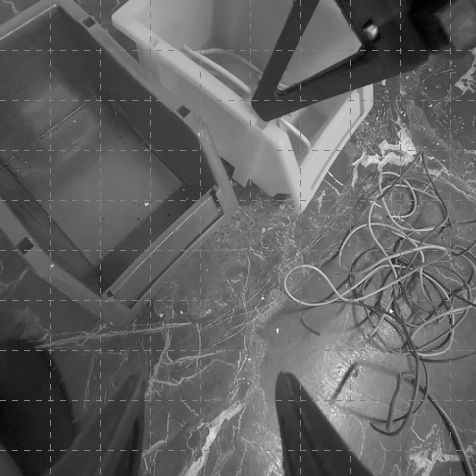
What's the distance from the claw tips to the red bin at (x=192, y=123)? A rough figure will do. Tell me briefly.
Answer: 13 cm from the fingertips.
